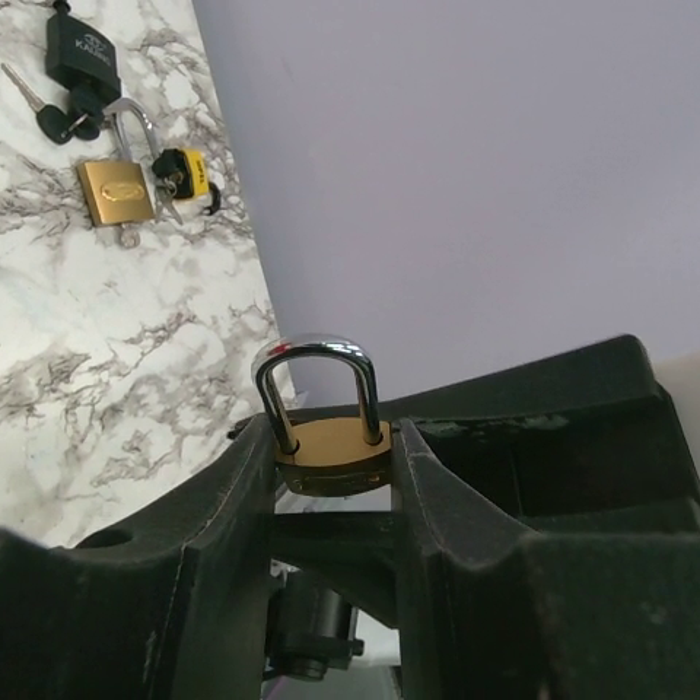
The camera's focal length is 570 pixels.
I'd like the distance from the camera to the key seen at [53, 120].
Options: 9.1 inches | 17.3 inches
17.3 inches
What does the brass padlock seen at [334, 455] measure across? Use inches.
1.0 inches
